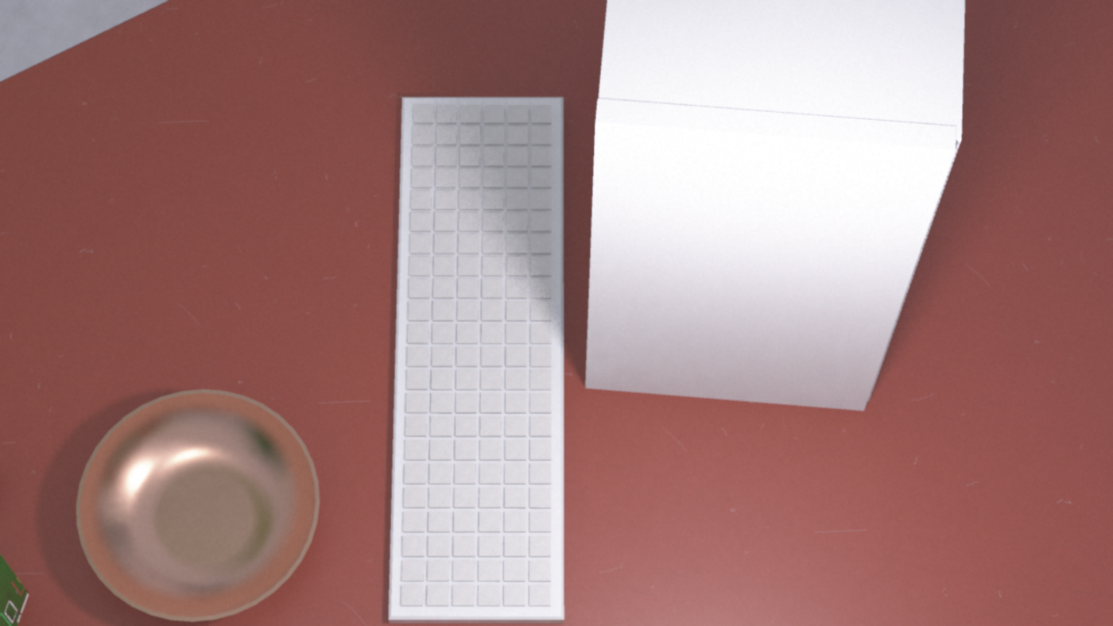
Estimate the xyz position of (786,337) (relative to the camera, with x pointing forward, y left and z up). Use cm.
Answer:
(176.6, -16.6, -1.7)

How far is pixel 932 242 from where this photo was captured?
76.62 inches

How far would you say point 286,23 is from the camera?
2019 millimetres

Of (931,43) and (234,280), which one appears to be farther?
(234,280)

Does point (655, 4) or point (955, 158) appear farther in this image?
point (955, 158)

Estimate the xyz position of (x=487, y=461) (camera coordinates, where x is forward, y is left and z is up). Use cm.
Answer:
(186.2, 5.2, -11.3)

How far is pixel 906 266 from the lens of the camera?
1632mm

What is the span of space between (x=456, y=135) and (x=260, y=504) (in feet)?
1.113

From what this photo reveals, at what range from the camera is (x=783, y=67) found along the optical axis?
4.883 ft

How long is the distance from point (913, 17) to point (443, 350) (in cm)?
53.9

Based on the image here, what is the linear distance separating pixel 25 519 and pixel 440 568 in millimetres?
320

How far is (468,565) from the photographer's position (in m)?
1.828

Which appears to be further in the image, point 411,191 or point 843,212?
point 411,191

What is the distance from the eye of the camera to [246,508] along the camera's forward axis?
6.093 ft

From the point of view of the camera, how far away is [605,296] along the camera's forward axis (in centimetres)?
172.5

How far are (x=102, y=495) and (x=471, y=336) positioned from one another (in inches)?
12.03

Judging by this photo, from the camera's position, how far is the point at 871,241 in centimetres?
159.9
